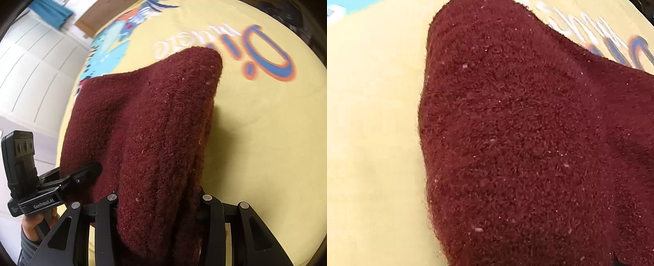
Query: Camera-to-point column 472, row 245 range?
[A] 6.8 cm
[B] 15.0 cm
Result: [A] 6.8 cm
Query: Estimate the camera's range to point column 354, row 48.
[A] 14.9 cm
[B] 85.6 cm
[C] 26.6 cm
[D] 47.8 cm
Result: [C] 26.6 cm
Query: How far is point column 484, row 223 located from point column 396, row 148?
[A] 16.1 cm
[B] 35.9 cm
[C] 53.6 cm
[D] 24.1 cm
Result: [A] 16.1 cm
Query: Would point column 396, row 148 be farther from the viewpoint than point column 495, row 238?
[A] No
[B] Yes
Result: [B] Yes
